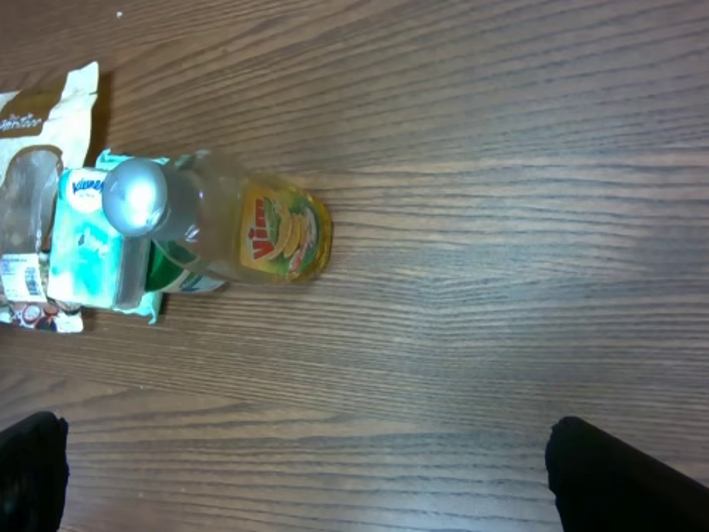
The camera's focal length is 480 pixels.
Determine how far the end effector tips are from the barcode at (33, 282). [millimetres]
367 mm in a straight line.
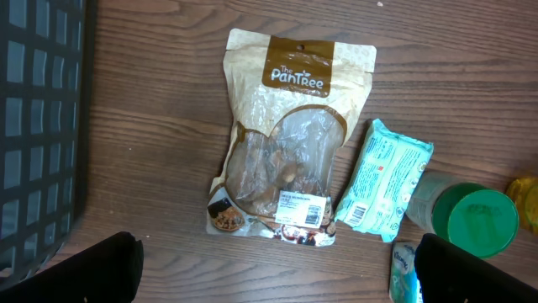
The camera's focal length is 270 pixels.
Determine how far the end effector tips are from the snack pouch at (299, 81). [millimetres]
213 mm in a straight line.
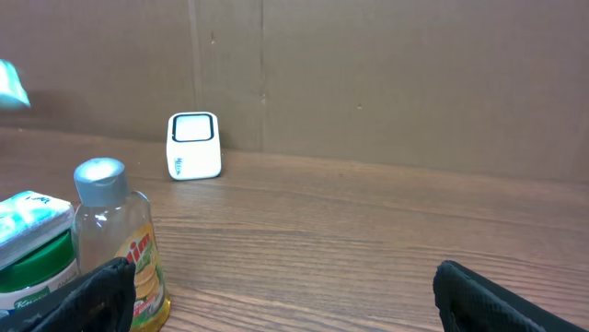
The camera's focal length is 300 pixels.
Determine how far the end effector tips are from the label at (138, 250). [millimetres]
183 mm in a straight line.
